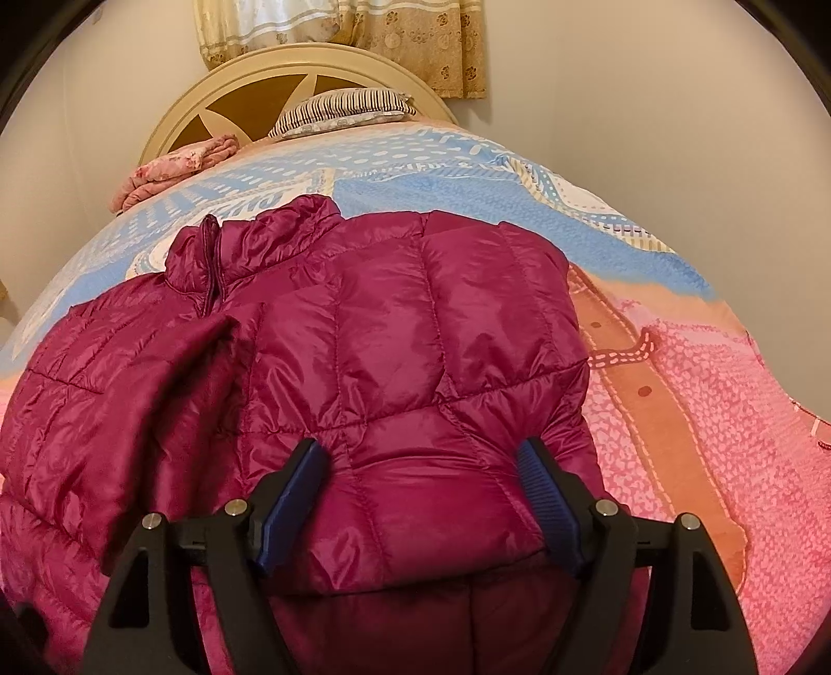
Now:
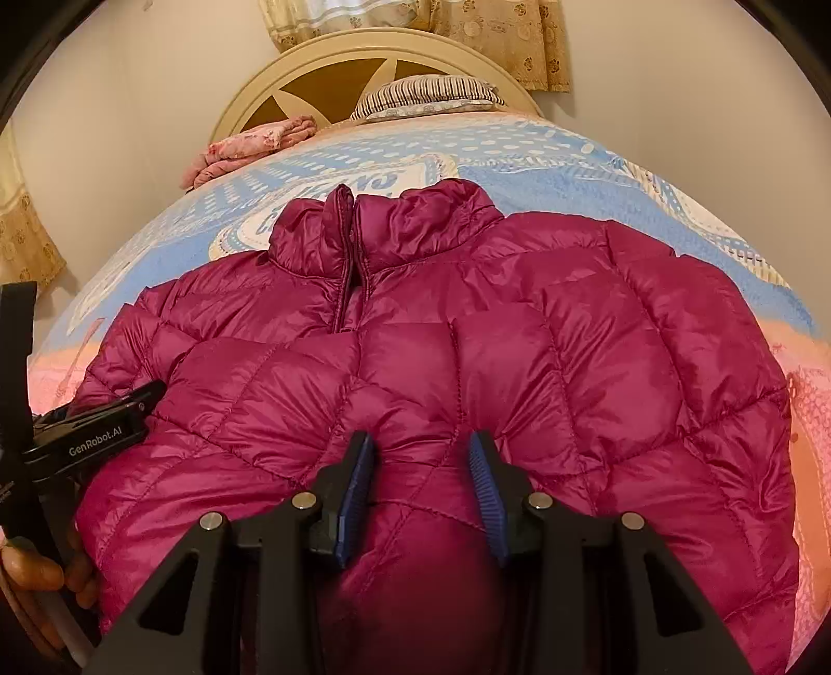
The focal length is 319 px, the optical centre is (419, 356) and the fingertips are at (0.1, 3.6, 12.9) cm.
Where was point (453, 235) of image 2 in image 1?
[296, 244]
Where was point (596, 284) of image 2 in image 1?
[390, 266]
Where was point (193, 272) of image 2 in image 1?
[108, 292]
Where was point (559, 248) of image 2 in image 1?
[375, 243]
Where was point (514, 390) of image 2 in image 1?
[295, 357]
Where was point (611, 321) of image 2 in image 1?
[389, 296]
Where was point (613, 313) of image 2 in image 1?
[393, 289]
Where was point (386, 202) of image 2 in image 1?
[242, 225]
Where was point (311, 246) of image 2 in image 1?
[189, 267]
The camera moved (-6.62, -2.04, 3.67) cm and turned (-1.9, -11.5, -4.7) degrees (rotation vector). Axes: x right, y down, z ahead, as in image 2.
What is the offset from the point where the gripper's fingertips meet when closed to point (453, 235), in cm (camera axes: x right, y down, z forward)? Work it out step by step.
Match in image 1: (296, 244)
Lens distortion: too large to triangulate
Depth by eye ≈ 20.4 cm
Right of the camera ≈ 2.3 cm
Down from the camera ≈ -8.2 cm
Offset = (right, down, depth) - fingertips = (2.3, -8.2, 20.4) - (0.1, 3.6, 12.9) = (2.2, -11.8, 7.5) cm
Between the fingers? no
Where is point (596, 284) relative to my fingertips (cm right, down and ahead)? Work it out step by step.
Match in image 1: (390, 266)
Lens distortion: too large to triangulate
Depth by eye ≈ 14.1 cm
Right of the camera ≈ 9.0 cm
Down from the camera ≈ -3.7 cm
Offset = (right, down, depth) - fingertips = (9.0, -3.7, 14.1) - (0.1, 3.6, 12.9) = (8.9, -7.3, 1.2) cm
Between the fingers? no
